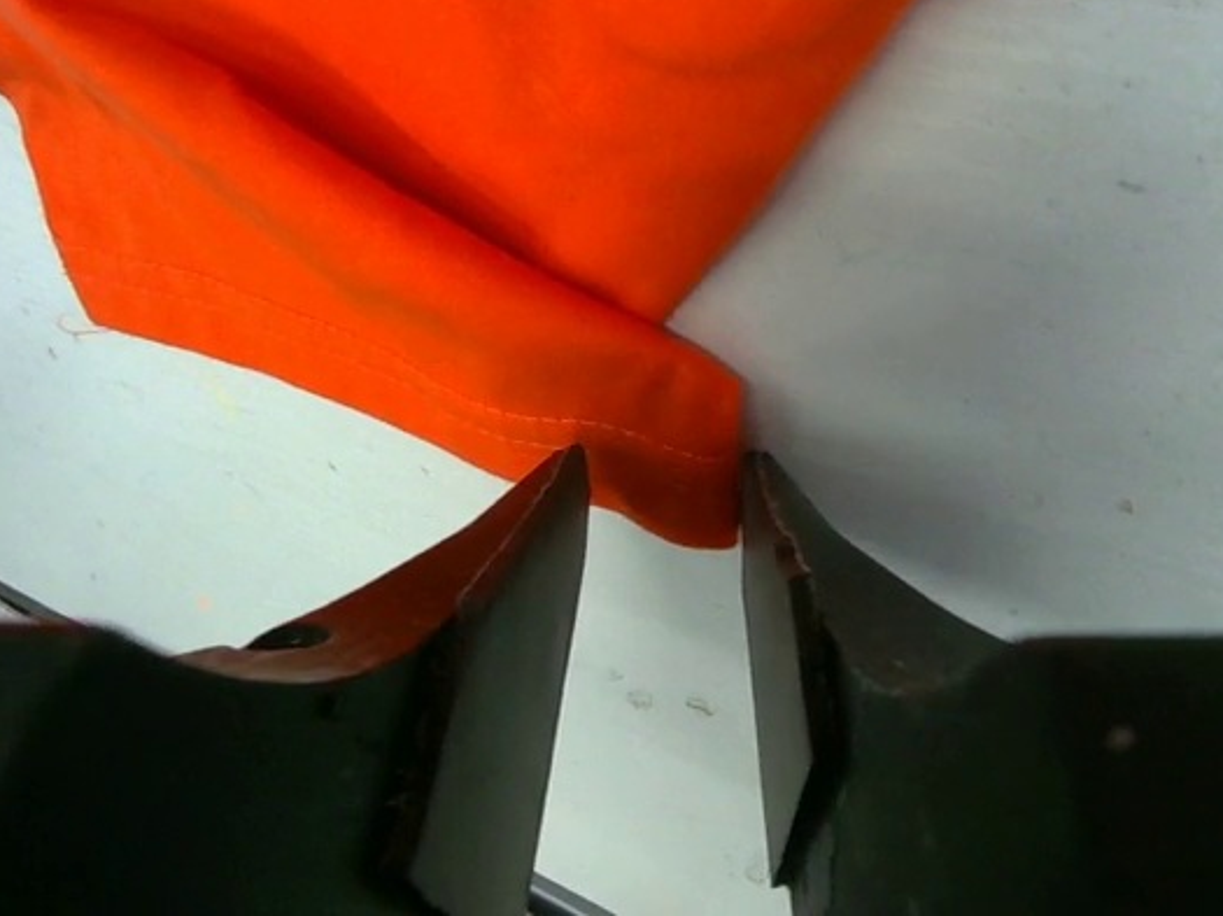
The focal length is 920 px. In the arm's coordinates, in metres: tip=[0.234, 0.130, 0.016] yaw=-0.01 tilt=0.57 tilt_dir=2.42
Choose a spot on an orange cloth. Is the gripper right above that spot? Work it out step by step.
Orange cloth: at (404, 94)
Where the gripper would land: (665, 469)
Gap right in the picture ≈ -0.043 m
Gap up in the picture ≈ 0.057 m
Picture right, in the arm's axes = (cos(yaw), sin(yaw)) = (cos(-0.01), sin(-0.01)) = (1.000, -0.010)
Picture up, in the arm's axes = (-sin(yaw), cos(yaw)) = (0.010, 1.000)
Move = gap right × picture right + gap up × picture up = -0.043 × (1.000, -0.010) + 0.057 × (0.010, 1.000) = (-0.042, 0.057) m
Goal = tip + move = (0.234, 0.130) + (-0.042, 0.057) = (0.192, 0.187) m
Length of the move = √((-0.042)² + 0.057²) = 0.071 m
Lined up (within 0.02 m)? 0.071 ≥ 0.02, so no
